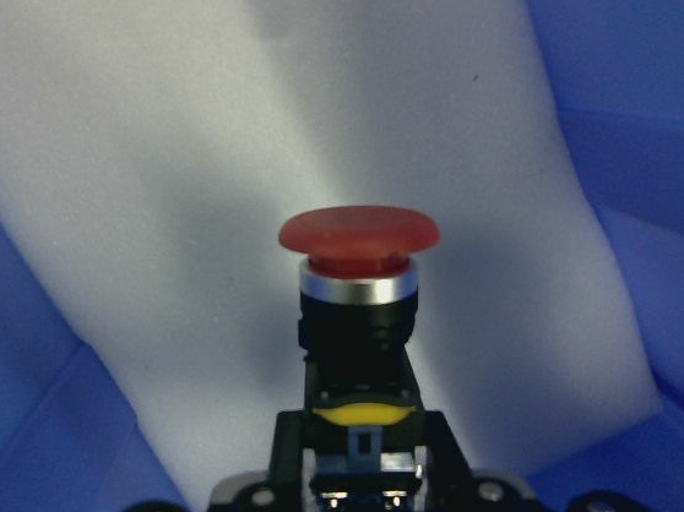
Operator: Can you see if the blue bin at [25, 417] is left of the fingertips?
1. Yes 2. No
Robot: 1
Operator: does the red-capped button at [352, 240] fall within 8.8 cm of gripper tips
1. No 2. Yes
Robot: 2
